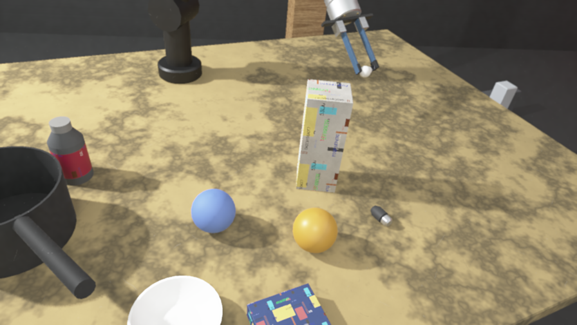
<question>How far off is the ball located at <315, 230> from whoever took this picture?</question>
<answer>Approx. 22.3 in</answer>
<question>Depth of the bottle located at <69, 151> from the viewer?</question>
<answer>Approx. 25.1 in</answer>
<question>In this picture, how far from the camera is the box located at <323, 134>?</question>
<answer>Approx. 25.2 in</answer>
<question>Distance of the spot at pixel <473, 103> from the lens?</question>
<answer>Approx. 40.1 in</answer>
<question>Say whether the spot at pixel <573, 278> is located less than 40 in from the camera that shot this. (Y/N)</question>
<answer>Y</answer>
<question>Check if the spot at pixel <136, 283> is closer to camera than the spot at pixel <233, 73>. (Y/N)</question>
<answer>Y</answer>
